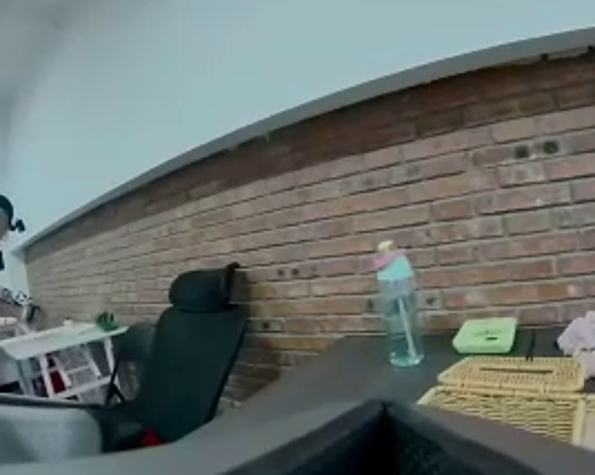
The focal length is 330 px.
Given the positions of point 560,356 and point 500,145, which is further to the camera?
point 500,145

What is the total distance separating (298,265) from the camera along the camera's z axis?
1.110 meters

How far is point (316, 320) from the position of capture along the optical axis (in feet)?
3.540

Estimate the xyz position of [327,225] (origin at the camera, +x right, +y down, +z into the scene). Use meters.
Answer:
(0.090, -0.038, 1.034)

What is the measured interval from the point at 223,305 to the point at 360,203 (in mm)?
561

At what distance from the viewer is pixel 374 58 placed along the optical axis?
771 mm

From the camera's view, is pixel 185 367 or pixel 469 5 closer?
pixel 469 5

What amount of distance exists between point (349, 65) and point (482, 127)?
381 millimetres

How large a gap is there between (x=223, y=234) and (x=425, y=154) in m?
0.816

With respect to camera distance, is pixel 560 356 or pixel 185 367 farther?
pixel 185 367

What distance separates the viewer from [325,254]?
3.424 feet

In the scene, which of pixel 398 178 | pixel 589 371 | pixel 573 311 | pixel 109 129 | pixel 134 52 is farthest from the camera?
pixel 109 129

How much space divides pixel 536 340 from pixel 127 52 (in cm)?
199.1

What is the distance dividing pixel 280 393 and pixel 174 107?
3.595 ft

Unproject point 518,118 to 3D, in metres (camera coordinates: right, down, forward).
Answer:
(0.528, -0.303, 0.679)

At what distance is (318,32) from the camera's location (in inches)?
34.11

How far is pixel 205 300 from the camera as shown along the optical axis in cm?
117.5

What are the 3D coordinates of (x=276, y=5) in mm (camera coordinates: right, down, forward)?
(-98, -720, 957)

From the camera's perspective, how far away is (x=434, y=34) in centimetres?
67.5

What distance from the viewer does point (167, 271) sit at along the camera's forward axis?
5.168 ft

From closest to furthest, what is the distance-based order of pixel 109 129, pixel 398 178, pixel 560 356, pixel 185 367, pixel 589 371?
pixel 589 371 < pixel 560 356 < pixel 398 178 < pixel 185 367 < pixel 109 129

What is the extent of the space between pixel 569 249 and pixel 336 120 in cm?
74.9

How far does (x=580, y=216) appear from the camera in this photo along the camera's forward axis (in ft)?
1.976
